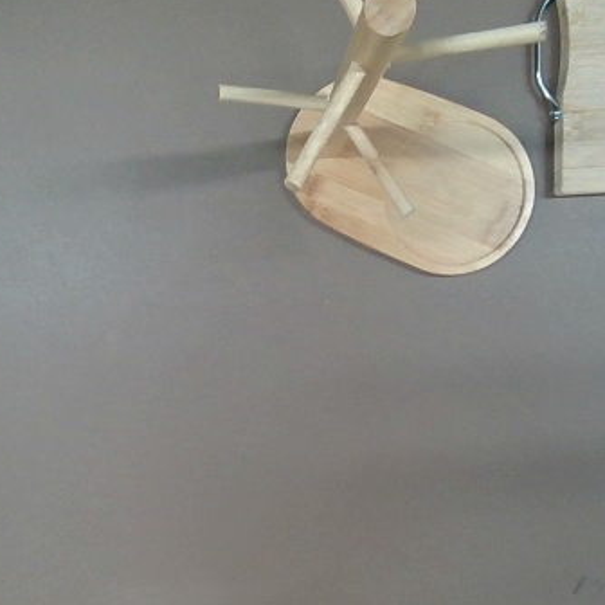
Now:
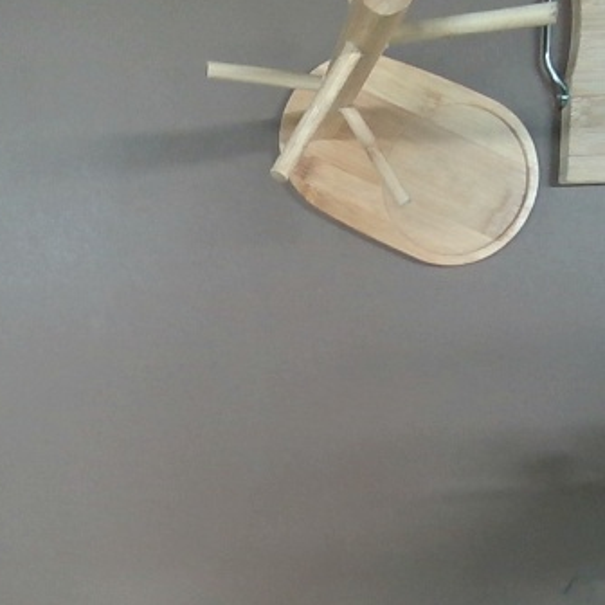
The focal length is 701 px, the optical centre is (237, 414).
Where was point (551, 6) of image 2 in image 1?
[541, 25]
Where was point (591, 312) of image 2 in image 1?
[590, 317]
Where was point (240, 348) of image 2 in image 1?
[251, 359]
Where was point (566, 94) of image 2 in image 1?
[558, 110]
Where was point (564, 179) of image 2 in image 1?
[559, 190]
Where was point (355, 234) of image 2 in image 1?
[360, 248]
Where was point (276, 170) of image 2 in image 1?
[290, 181]
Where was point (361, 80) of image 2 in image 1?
[364, 98]
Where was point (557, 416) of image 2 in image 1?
[561, 419]
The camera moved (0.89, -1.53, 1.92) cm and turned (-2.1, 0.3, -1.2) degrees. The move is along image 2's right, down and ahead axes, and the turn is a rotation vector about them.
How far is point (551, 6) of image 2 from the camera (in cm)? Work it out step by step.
Same point in image 1: (541, 25)
Lens distortion: small
Corrected for the turn = (541, 25) rotated by (2.1, -0.3, 1.2) degrees = (552, -2)
Parallax in y = -2 - 6 = -8 px, too small to triangulate
Estimated depth ≈ 32.4 cm
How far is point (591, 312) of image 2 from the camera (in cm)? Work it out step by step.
Same point in image 1: (590, 317)
Lens distortion: small
Corrected for the turn = (590, 317) rotated by (2.1, -0.3, 1.2) degrees = (590, 298)
Parallax in y = 298 - 312 = -14 px
Pixels from centre = 298 - 414 = -116 px
Depth = (focal length * move down - pixels from centre * move ahead) / parallax = (701 * (-1.53) - (-116) * 1.92) / (-14) = (-1072.53 - (-222.72)) / (-14) = -849.81 / (-14) = 60.7 cm
